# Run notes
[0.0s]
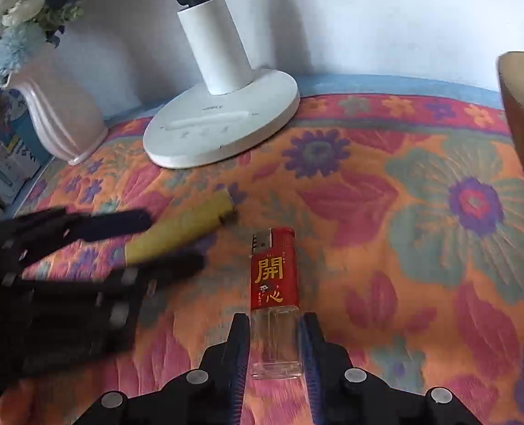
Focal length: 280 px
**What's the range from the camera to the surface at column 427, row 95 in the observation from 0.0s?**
0.21 m

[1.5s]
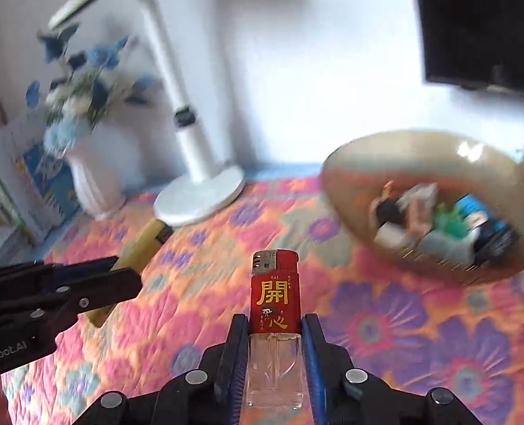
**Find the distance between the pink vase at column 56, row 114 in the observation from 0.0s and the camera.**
0.27 m

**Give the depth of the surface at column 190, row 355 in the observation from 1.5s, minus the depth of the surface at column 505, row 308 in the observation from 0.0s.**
0.13 m

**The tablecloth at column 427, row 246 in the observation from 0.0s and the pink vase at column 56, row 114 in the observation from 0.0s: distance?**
0.39 m

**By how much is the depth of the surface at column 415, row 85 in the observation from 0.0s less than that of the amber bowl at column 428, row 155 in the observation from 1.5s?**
0.12 m

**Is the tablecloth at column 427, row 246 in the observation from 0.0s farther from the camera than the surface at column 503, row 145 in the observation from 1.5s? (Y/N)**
N

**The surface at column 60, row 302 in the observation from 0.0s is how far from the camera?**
0.09 m

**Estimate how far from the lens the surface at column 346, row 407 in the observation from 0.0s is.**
0.06 m

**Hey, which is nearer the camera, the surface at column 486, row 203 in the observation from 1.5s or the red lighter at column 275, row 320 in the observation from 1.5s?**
the red lighter at column 275, row 320 in the observation from 1.5s

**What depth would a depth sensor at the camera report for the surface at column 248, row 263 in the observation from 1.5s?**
0.31 m

